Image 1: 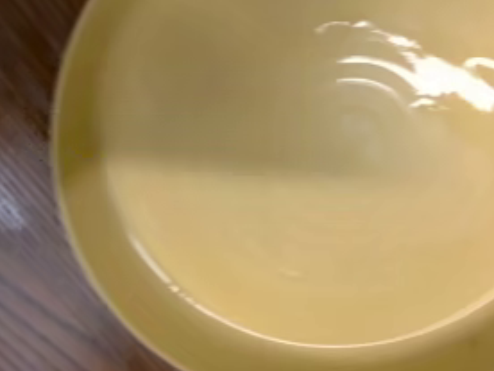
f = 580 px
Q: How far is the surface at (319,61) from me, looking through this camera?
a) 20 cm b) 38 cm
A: a
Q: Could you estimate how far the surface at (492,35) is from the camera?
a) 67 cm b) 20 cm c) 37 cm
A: b
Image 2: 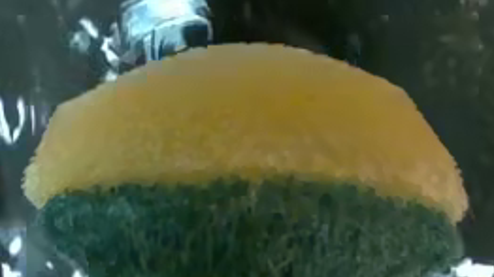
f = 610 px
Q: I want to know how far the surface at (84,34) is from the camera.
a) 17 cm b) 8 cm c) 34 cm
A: a
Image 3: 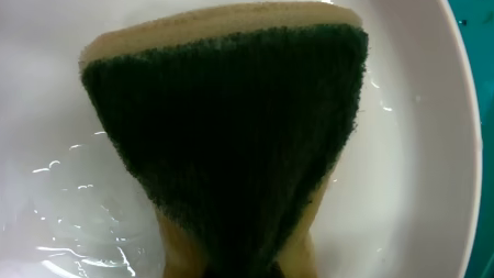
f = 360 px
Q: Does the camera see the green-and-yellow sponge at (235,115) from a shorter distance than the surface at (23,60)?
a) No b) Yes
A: b
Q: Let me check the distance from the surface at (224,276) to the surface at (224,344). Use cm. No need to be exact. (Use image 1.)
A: 3 cm
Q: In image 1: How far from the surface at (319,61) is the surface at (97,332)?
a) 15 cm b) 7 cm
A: a
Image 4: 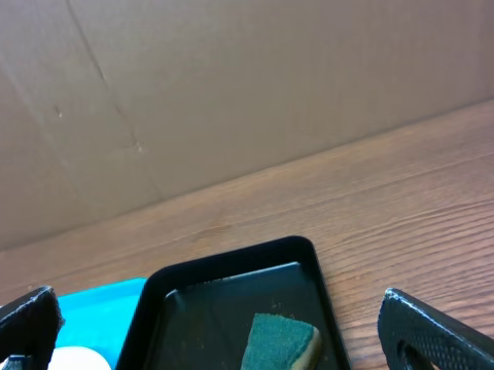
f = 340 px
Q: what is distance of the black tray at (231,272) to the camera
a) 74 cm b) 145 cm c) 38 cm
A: c
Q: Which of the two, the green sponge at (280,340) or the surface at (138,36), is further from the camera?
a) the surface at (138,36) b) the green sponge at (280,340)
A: a
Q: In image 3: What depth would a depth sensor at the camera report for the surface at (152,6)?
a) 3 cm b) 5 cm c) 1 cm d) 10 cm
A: d
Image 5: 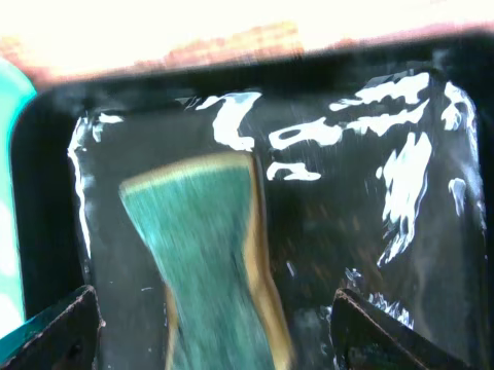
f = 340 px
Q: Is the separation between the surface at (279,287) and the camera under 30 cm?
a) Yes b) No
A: a
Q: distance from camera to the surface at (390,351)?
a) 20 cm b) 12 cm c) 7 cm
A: c
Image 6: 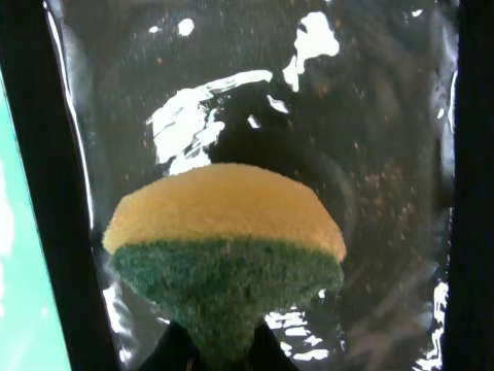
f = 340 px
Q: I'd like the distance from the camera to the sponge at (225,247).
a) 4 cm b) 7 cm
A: b
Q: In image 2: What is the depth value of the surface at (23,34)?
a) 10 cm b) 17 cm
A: b
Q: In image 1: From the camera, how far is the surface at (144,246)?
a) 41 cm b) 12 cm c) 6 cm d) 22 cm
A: d
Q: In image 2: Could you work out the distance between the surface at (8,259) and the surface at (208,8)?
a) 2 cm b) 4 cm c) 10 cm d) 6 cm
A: c
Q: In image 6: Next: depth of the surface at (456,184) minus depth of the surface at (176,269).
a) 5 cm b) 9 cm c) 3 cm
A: b
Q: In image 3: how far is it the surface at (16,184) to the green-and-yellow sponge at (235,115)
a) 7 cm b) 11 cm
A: a
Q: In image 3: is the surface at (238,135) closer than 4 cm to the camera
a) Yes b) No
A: b
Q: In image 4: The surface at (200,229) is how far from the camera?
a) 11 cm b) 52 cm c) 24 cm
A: b
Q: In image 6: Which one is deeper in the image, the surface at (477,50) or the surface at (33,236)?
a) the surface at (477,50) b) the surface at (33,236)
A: b
